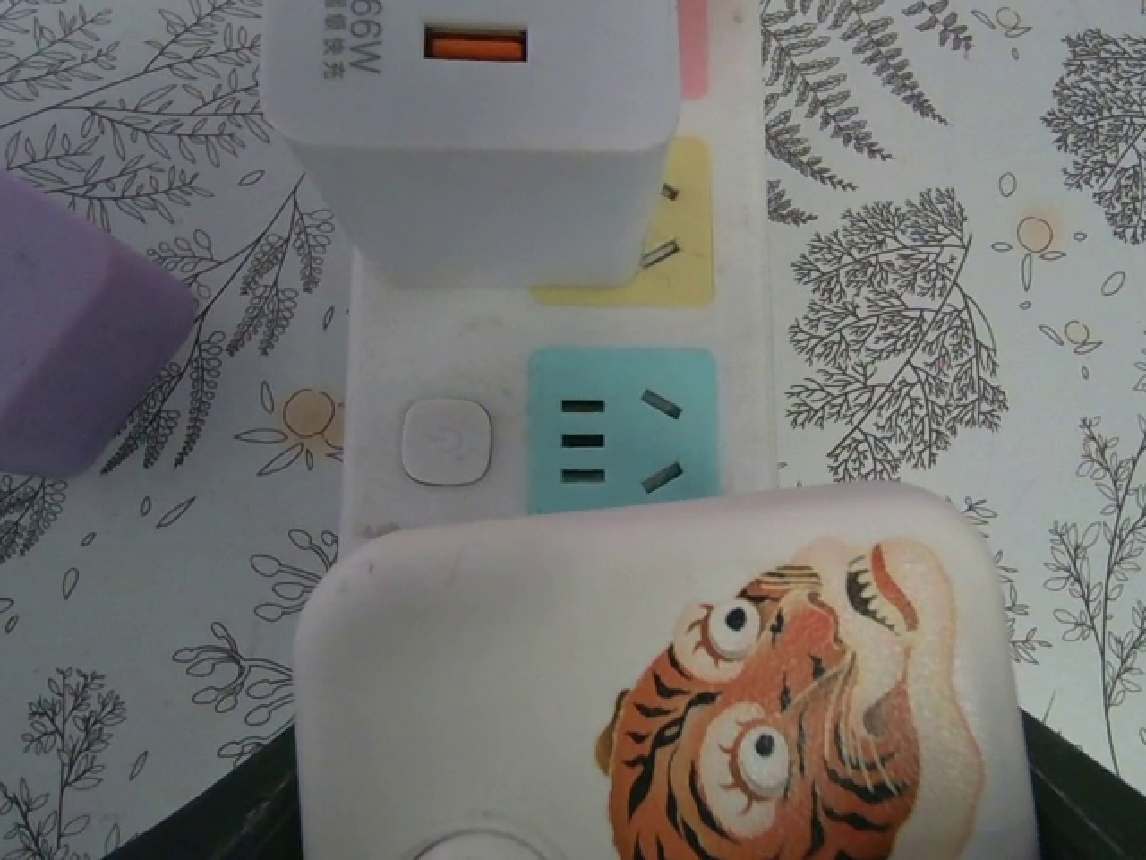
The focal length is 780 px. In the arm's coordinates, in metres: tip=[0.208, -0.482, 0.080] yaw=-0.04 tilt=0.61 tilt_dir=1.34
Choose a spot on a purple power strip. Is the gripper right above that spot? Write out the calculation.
Purple power strip: at (40, 318)
Where the gripper would land: (668, 708)
Error right in the image: about -0.104 m
Error up in the image: about 0.061 m
Image right, in the arm's axes = (cos(yaw), sin(yaw)) = (cos(-0.04), sin(-0.04)) = (0.999, -0.040)
Image up, in the arm's axes = (-sin(yaw), cos(yaw)) = (0.040, 0.999)
Move = error right * image right + error up * image up = -0.104 * (0.999, -0.040) + 0.061 * (0.040, 0.999) = (-0.101, 0.065) m
New position = tip + move = (0.208, -0.482) + (-0.101, 0.065) = (0.107, -0.417) m
Length of the move = sqrt((-0.101)^2 + 0.065^2) = 0.120 m
Lined up (within 0.02 m)? 0.120 >= 0.02, so no
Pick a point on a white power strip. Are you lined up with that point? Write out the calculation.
White power strip: at (446, 344)
Where the gripper would land: (668, 708)
Error right in the image: about -0.034 m
Error up in the image: about 0.057 m
Image right, in the arm's axes = (cos(yaw), sin(yaw)) = (cos(-0.04), sin(-0.04)) = (0.999, -0.040)
Image up, in the arm's axes = (-sin(yaw), cos(yaw)) = (0.040, 0.999)
Move = error right * image right + error up * image up = -0.034 * (0.999, -0.040) + 0.057 * (0.040, 0.999) = (-0.032, 0.058) m
New position = tip + move = (0.208, -0.482) + (-0.032, 0.058) = (0.176, -0.424) m
Length of the move = sqrt((-0.032)^2 + 0.058^2) = 0.066 m
Lined up (within 0.02 m)? 0.066 >= 0.02, so no
